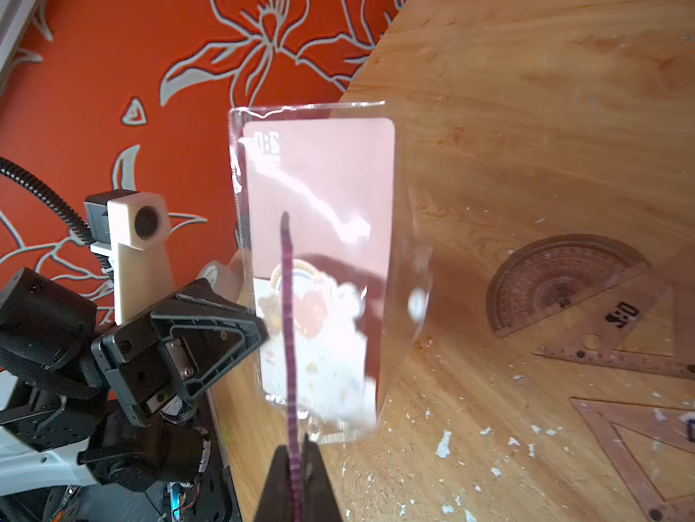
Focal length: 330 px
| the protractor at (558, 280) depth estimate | 25.1 cm |
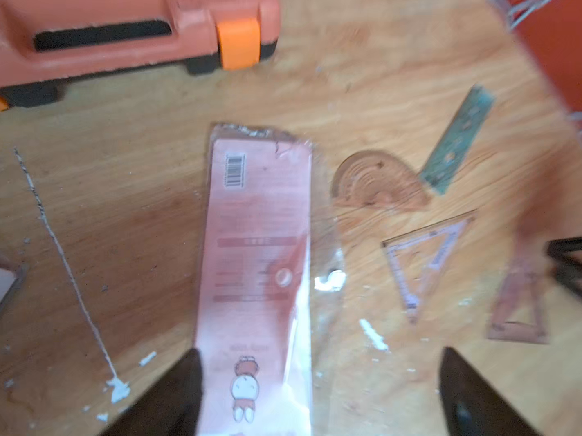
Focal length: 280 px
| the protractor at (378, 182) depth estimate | 24.5 cm |
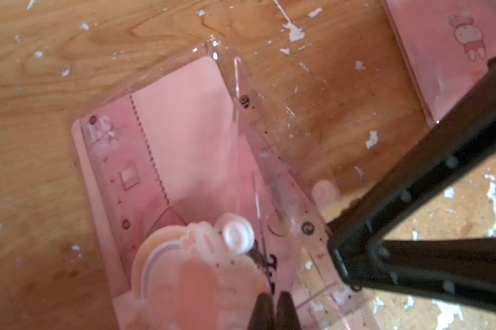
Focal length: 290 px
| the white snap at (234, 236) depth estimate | 12.5 cm |
